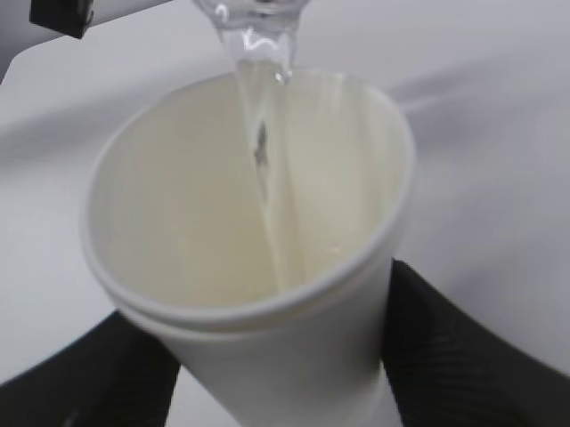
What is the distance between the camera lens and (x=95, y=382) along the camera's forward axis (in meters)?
0.067

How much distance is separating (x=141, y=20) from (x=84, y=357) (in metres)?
0.615

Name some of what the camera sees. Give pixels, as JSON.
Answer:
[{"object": "cup", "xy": [257, 294]}]

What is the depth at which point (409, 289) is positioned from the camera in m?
0.098

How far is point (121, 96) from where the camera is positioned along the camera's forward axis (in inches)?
17.45

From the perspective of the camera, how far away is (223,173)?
0.412ft

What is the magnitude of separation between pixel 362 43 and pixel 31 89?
0.381m

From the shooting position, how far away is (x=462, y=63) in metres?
0.346

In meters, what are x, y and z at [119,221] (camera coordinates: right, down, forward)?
(-0.038, 0.006, 0.100)

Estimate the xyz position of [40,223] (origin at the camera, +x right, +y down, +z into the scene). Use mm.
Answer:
(-179, 19, 320)

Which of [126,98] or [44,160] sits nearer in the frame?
[44,160]

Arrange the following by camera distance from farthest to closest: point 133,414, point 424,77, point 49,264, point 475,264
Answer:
point 424,77, point 49,264, point 475,264, point 133,414

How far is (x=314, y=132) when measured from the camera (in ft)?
0.380

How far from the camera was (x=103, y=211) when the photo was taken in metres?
0.096

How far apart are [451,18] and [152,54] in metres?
0.320

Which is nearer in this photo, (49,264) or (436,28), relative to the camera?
(49,264)

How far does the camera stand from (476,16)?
0.395 meters

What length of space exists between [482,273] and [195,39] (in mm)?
418
